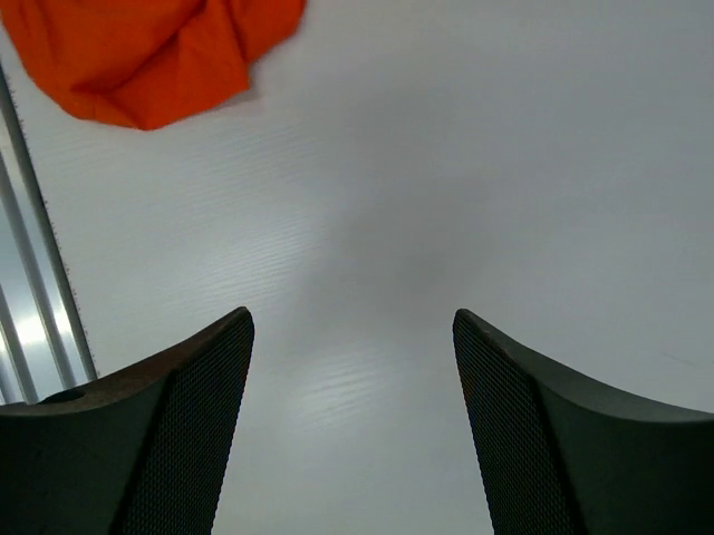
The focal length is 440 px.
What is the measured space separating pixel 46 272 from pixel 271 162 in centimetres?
18.6

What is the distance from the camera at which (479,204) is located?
34.1 centimetres

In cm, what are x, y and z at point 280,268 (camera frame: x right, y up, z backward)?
(-6.0, -0.1, -33.4)

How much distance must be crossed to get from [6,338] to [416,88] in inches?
14.18

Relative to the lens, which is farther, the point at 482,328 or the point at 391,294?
the point at 391,294

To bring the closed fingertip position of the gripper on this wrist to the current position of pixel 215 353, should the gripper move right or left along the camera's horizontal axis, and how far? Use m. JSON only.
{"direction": "left", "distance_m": 0.034}

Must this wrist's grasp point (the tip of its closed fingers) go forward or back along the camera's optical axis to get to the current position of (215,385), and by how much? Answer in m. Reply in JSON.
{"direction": "back", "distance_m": 0.037}

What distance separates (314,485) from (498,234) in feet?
0.80

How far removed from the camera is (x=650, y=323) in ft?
1.16

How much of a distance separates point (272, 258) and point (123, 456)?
268 millimetres

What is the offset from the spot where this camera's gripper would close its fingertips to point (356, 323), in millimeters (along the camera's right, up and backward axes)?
(1, -26, -189)

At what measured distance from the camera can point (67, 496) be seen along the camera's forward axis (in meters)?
0.06

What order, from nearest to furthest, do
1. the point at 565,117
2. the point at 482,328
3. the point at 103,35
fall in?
the point at 482,328, the point at 103,35, the point at 565,117

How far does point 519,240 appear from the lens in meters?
0.34

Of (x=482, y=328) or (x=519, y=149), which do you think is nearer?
(x=482, y=328)

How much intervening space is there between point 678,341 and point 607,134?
0.18 metres

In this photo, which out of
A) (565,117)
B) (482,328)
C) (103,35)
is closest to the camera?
(482,328)

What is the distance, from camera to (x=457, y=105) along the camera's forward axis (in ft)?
1.11

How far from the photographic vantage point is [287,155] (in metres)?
0.33

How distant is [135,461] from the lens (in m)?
0.07

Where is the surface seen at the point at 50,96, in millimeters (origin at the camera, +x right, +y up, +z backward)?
(-221, 123, -311)

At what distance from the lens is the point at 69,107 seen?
0.31m

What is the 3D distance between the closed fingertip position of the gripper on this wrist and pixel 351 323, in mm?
191

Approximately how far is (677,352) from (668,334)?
17mm

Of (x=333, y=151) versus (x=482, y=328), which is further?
(x=333, y=151)

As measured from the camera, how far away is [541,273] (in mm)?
346

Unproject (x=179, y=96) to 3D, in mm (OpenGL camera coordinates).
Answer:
(-133, 127, -321)
